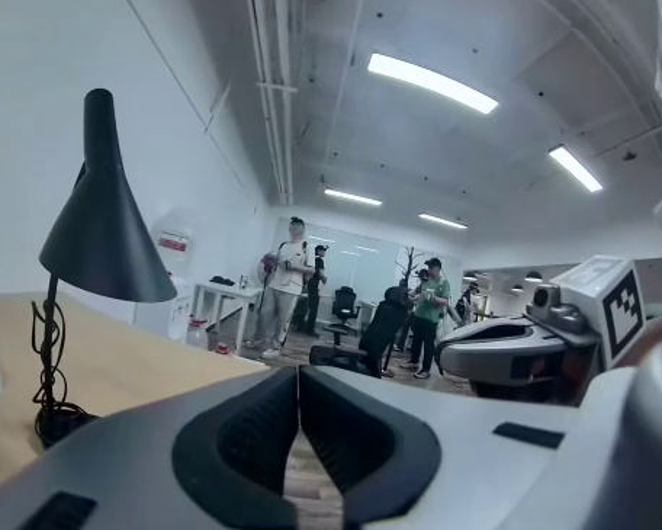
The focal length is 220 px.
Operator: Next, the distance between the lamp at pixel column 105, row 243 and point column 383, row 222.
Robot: That's roughly 4.88 metres.
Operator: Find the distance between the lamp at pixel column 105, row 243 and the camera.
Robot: That's 0.13 metres.
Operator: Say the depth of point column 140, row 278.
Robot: Close to 0.15 metres.
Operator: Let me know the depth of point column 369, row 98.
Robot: Point column 369, row 98 sits about 2.82 metres away.
